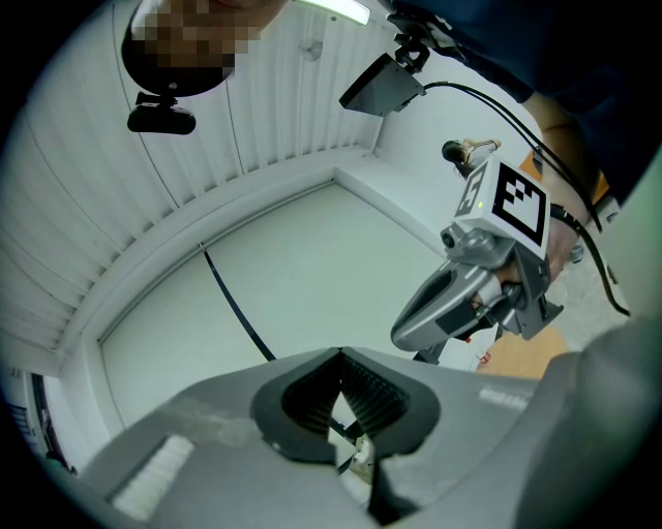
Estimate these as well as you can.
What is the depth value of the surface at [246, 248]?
~1264 mm
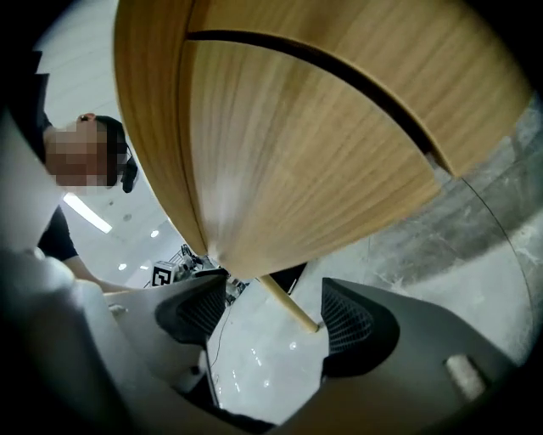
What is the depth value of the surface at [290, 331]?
~439 mm
